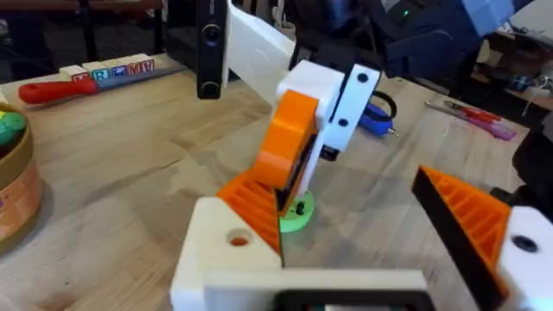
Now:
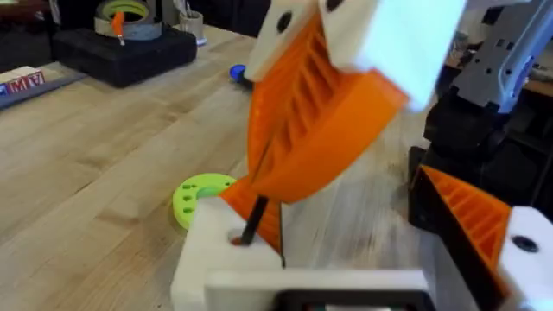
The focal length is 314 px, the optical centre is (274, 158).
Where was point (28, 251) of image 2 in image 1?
[122, 208]
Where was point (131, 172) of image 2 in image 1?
[212, 158]
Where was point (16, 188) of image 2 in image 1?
[120, 154]
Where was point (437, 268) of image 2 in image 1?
out of view
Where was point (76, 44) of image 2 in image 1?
[184, 40]
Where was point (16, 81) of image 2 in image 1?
[134, 65]
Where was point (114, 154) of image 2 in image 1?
[200, 140]
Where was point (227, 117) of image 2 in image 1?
hidden
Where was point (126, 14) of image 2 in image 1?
hidden
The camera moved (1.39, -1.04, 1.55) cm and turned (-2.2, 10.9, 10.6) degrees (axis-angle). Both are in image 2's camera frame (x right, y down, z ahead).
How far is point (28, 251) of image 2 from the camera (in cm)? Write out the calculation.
In image 1: (122, 208)
Lens distortion: small
Corrected for the turn = (122, 208) rotated by (2.2, -10.9, -10.6) degrees = (54, 237)
Parallax in x = 54 - 28 = 26 px
Pixels from centre = 54 - 274 = -220 px
Depth = (focal length * move right - pixels from centre * move ahead) / parallax = (314 * 1.39 - (-220) * 1.55) / 26 = (436.46 - (-341)) / 26 = 777.46 / 26 = 29.9 cm
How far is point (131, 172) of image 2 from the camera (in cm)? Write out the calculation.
In image 1: (212, 158)
Lens distortion: small
Corrected for the turn = (212, 158) rotated by (2.2, -10.9, -10.6) degrees = (147, 163)
Parallax in x = 147 - 131 = 16 px
Pixels from centre = 147 - 274 = -127 px
Depth = (focal length * move right - pixels from centre * move ahead) / parallax = (314 * 1.39 - (-127) * 1.55) / 16 = (436.46 - (-196.85)) / 16 = 633.31 / 16 = 39.6 cm
